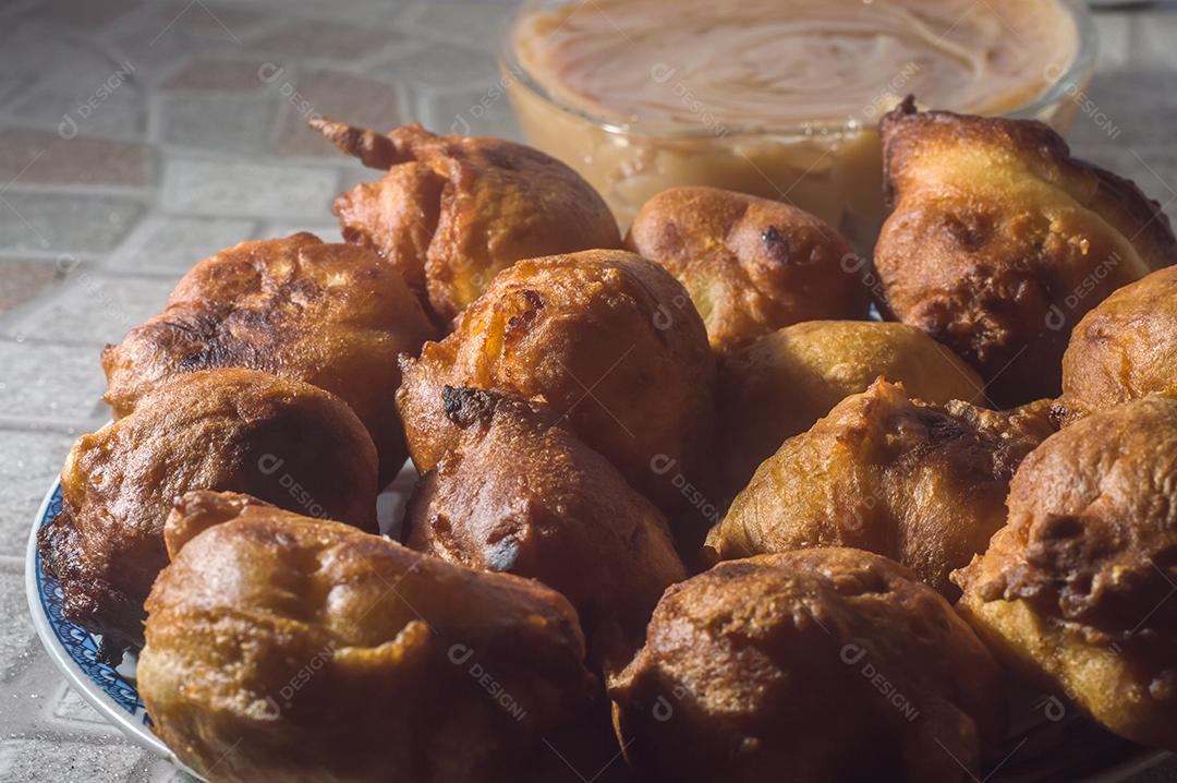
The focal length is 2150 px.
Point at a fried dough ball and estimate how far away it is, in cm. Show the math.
Position in the image: (886, 484)
Opposite edges: (712, 529), (1048, 432)
Apparent span = √((1048 − 712)² + (529 − 432)²) = 350 px
Physical span ≈ 6.0 cm
Depth = focal length × physical span ÷ apparent span = 2150 × 6.0 ÷ 350 = 36.9 cm
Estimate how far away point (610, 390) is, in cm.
38.6
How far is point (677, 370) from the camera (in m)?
0.394
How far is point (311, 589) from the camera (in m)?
0.326
